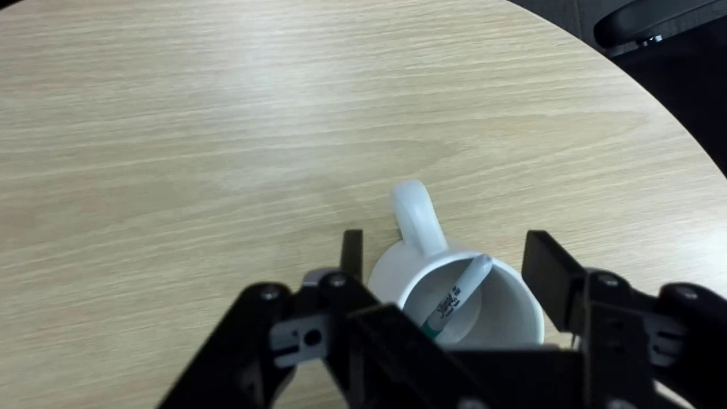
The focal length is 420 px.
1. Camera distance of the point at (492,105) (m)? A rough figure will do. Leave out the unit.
0.34
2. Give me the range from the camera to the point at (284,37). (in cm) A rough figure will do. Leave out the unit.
33
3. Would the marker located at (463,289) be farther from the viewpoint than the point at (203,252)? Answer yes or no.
No
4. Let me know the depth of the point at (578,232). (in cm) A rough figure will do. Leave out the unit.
35
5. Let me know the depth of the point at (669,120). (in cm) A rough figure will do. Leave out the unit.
36
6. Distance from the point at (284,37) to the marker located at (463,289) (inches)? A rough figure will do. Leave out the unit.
9
